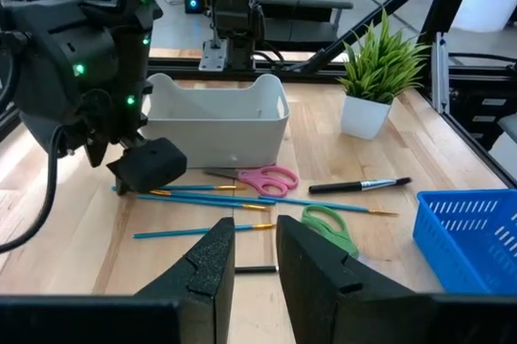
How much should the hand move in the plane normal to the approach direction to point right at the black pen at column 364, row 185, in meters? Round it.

right 0.16 meters, then down 0.09 meters

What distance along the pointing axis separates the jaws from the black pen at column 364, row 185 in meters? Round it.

around 0.27 meters

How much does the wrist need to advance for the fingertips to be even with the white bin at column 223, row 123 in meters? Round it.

around 0.28 meters

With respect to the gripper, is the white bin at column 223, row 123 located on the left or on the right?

left

